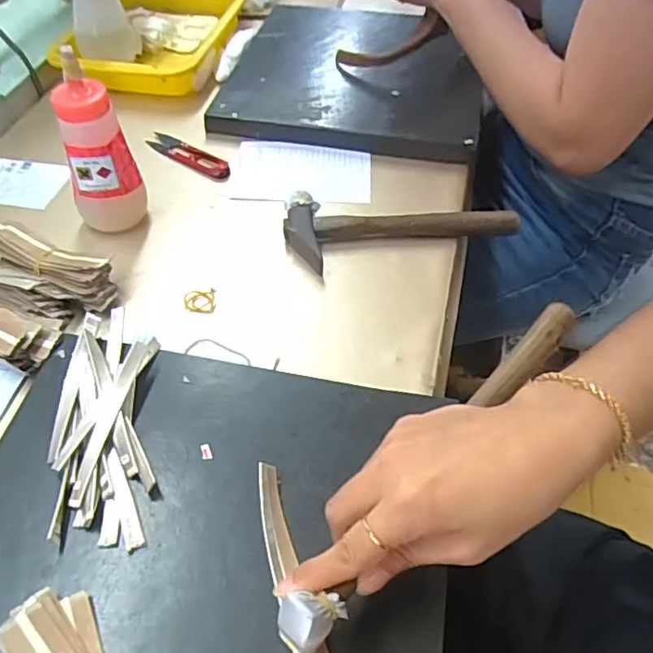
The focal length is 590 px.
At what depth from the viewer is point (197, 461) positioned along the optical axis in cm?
37.9

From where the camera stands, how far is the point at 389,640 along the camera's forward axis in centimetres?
31.1

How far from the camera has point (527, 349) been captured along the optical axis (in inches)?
14.15

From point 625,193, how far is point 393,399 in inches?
16.54

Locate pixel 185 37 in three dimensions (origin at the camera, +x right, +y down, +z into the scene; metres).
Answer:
(-0.191, -0.388, 0.806)

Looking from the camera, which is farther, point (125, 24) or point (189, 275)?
point (125, 24)

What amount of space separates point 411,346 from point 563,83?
0.290 m

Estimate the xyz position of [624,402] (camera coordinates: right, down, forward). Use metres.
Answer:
(0.155, 0.040, 0.315)

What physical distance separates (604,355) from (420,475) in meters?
0.131

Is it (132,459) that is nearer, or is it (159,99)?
(132,459)

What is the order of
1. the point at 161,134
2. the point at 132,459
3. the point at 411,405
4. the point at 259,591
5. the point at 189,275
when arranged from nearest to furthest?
the point at 259,591, the point at 132,459, the point at 411,405, the point at 189,275, the point at 161,134

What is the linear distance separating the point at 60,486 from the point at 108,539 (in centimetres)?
5.1

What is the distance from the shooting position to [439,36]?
0.704 meters

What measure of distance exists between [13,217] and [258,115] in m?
0.278

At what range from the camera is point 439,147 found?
24.84 inches

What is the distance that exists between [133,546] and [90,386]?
0.118m

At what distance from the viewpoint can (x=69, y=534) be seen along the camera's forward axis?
1.126 feet

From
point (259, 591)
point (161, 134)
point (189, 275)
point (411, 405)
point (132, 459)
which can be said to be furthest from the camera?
point (161, 134)

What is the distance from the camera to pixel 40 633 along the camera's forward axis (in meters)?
0.295

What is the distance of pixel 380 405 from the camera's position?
41.0cm

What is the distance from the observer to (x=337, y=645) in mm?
308

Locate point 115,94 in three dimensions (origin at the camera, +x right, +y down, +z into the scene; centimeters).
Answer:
(-25.7, -28.1, 71.6)

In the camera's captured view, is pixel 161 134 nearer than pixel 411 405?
No
